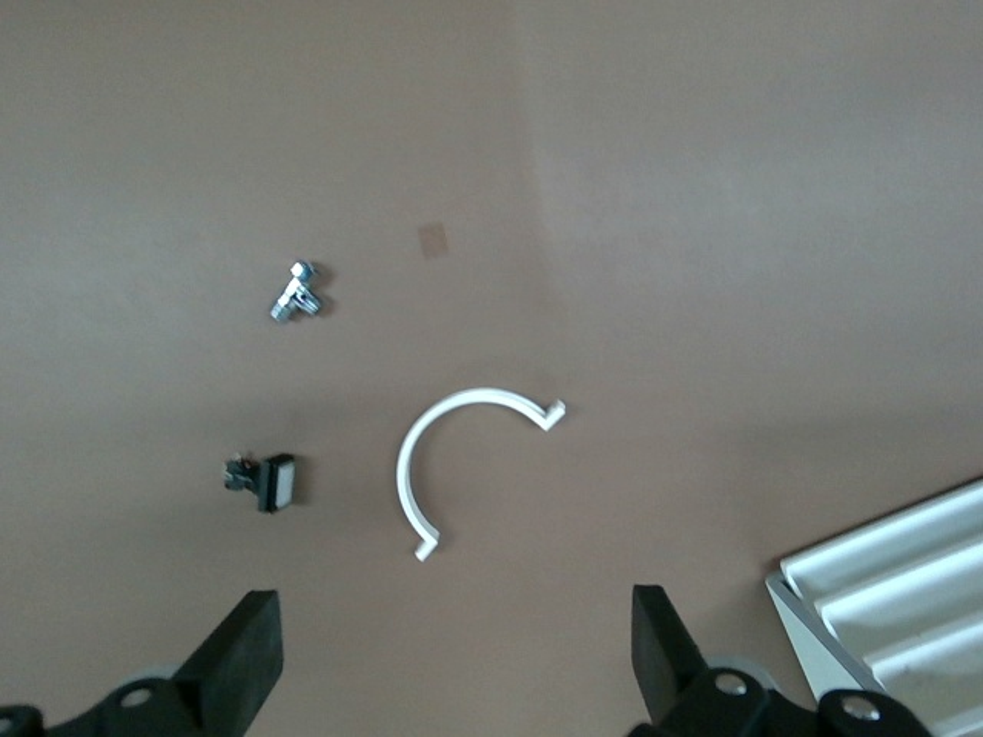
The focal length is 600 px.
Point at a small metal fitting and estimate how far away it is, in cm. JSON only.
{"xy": [298, 298], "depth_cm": 53.6}
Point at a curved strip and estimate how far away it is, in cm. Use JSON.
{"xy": [544, 418], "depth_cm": 54.3}
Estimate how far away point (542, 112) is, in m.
0.525
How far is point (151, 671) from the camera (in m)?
0.594
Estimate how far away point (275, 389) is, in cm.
55.9
